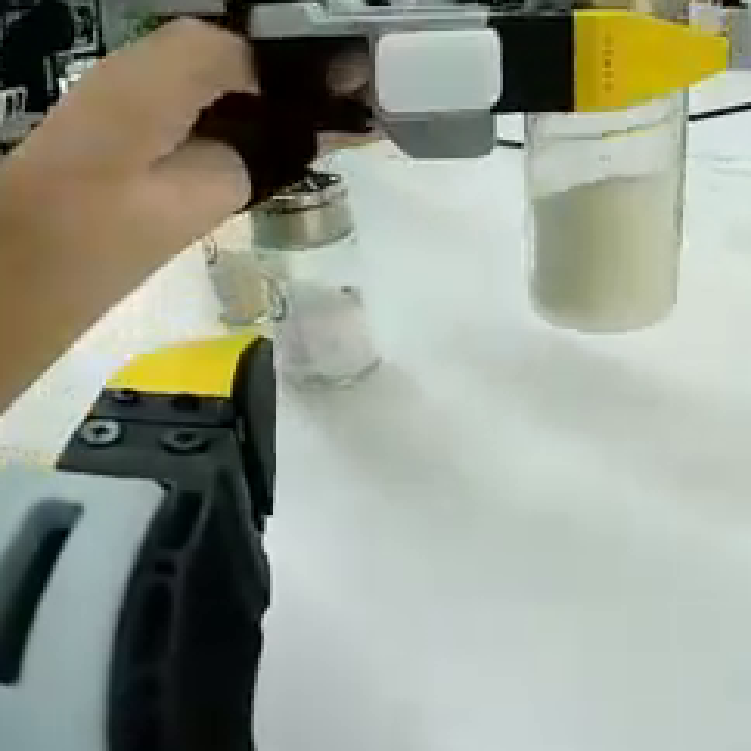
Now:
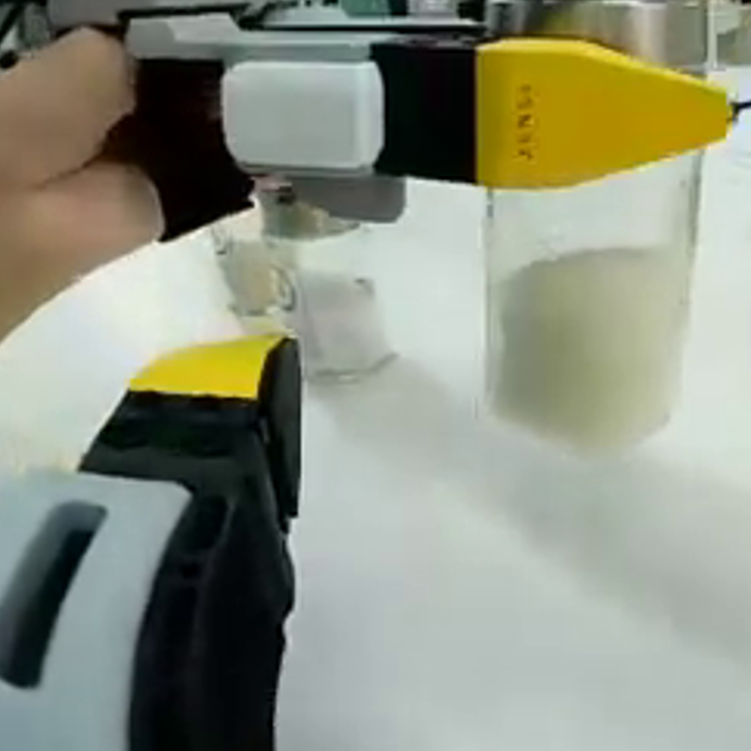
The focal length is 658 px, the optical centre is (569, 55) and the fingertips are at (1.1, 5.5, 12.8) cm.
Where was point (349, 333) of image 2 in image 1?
[336, 340]
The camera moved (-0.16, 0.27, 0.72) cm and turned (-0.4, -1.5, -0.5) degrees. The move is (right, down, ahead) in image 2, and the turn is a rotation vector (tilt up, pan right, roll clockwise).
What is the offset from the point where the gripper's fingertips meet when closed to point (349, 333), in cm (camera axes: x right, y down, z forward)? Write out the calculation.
Same point in image 1: (336, 340)
Lens distortion: too large to triangulate
Estimated depth: about 24.1 cm
Right of the camera: about -9.0 cm
Down from the camera: about 11.4 cm
From the fingertips = (right, down, depth) - fingertips = (-9.0, 11.4, 24.1) - (1.1, 5.5, 12.8) = (-10.1, 5.9, 11.3) cm
Is that point where the fingertips would close? no
